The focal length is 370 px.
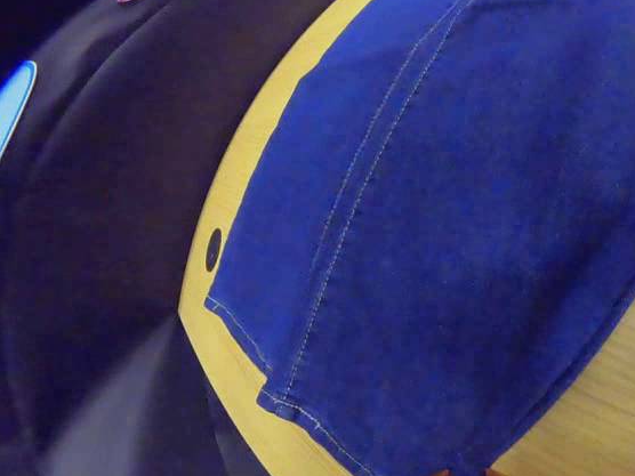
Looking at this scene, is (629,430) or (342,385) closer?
(629,430)

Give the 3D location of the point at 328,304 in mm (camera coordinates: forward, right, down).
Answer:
(206, 6, 42)

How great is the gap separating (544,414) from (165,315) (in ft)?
2.009

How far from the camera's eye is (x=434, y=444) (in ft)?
0.425

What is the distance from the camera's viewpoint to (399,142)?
19.1cm

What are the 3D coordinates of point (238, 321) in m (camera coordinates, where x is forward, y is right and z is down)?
(0.327, -0.077, 0.080)

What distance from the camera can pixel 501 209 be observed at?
0.428 ft

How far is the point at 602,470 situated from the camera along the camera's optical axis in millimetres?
69

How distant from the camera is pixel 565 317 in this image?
0.098 metres

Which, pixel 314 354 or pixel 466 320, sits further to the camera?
pixel 314 354

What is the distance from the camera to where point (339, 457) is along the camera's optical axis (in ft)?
0.585

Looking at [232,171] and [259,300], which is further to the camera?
[232,171]

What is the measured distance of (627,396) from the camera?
0.073 metres

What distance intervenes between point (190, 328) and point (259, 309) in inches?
11.22

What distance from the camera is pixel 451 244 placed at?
0.146 m

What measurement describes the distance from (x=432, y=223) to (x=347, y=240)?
5.8 cm

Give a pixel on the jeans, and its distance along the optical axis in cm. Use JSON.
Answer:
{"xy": [474, 193], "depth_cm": 14.3}

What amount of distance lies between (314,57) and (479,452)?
46.6cm
